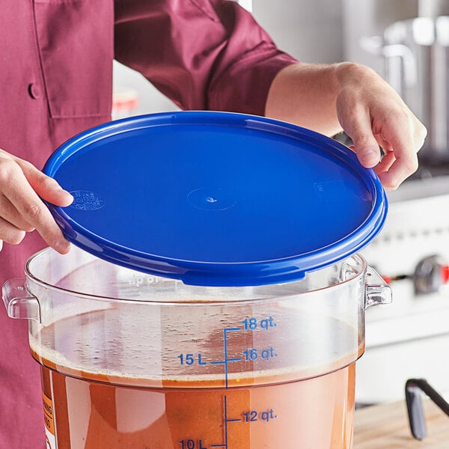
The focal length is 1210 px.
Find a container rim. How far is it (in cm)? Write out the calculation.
Location: (192, 301)
Endpoints: (28, 286), (363, 275)
Size in pixels = √((363 − 28)² + (286 − 275)²) = 335 px
Real size ≈ 32.9 cm
Depth = focal length × real size / size in pixels = 1210 × 32.9 / 335 = 118.8 cm
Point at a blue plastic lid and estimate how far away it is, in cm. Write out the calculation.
Location: (215, 198)
Endpoints: (44, 171), (385, 210)
Size in pixels = √((385 − 44)² + (210 − 171)²) = 343 px
Real size ≈ 32.4 cm
Depth = focal length × real size / size in pixels = 1210 × 32.4 / 343 = 114.3 cm
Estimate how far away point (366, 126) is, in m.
1.305
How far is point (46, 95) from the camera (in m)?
1.634
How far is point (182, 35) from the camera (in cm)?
168.1
